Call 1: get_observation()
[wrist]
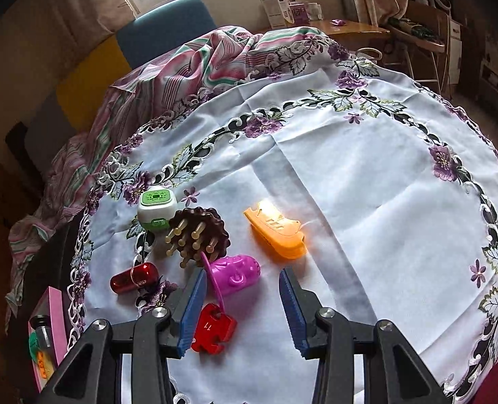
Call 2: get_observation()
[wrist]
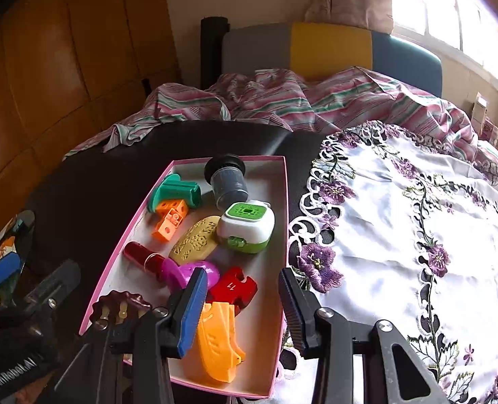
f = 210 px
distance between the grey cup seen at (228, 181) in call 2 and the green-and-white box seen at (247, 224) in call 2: 3.3 in
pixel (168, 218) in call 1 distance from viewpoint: 8.8 in
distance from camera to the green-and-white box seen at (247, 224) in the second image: 7.3 in
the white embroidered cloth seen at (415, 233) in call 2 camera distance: 8.7 in
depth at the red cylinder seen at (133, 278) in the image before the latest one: 7.8 in
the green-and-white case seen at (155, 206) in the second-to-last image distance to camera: 8.6 in
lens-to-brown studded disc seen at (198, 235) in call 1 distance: 6.6 in
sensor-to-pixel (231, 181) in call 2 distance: 9.9 in
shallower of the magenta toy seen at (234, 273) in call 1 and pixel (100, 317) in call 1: the magenta toy seen at (234, 273) in call 1
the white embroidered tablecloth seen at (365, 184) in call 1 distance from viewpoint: 7.9 in
